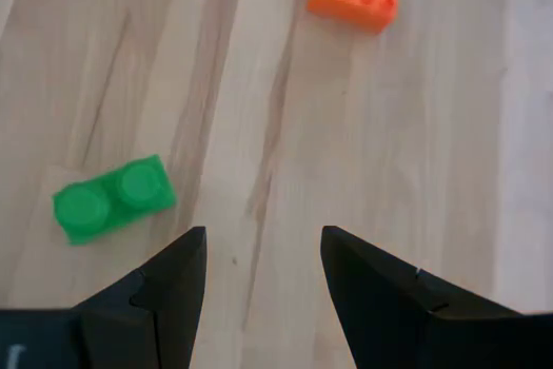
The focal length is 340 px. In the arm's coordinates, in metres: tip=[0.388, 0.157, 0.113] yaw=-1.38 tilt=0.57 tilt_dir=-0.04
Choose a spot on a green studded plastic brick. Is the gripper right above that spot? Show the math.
Green studded plastic brick: pixel (101, 204)
Going straight down, the gripper lands at: (222, 242)
Gap right in the picture ≈ -0.068 m
Gap up in the picture ≈ 0.019 m
Picture right, in the arm's axes = (cos(yaw), sin(yaw)) = (cos(-1.38), sin(-1.38)) = (0.190, -0.982)
Picture up, in the arm's axes = (-sin(yaw), cos(yaw)) = (0.982, 0.190)
Move = gap right × picture right + gap up × picture up = -0.068 × (0.190, -0.982) + 0.019 × (0.982, 0.190) = (0.006, 0.070) m
Target = tip + move = (0.388, 0.157) + (0.006, 0.070) = (0.394, 0.227) m
Length of the move = √(0.006² + 0.070²) = 0.070 m
Lined up (within 0.02 m)? 0.070 ≥ 0.02, so no
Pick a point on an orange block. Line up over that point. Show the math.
Orange block: pixel (367, 6)
Going straight down, the gripper lands at: (222, 242)
Gap right in the picture ≈ 0.102 m
Gap up in the picture ≈ 0.169 m
Picture right, in the arm's axes = (cos(yaw), sin(yaw)) = (cos(-1.38), sin(-1.38)) = (0.190, -0.982)
Picture up, in the arm's axes = (-sin(yaw), cos(yaw)) = (0.982, 0.190)
Move = gap right × picture right + gap up × picture up = 0.102 × (0.190, -0.982) + 0.169 × (0.982, 0.190) = (0.185, -0.068) m
Target = tip + move = (0.388, 0.157) + (0.185, -0.068) = (0.573, 0.089) m
Length of the move = √(0.185² + (-0.068)²) = 0.197 m
Lined up before moving (within 0.02 m)? 0.197 ≥ 0.02, so no
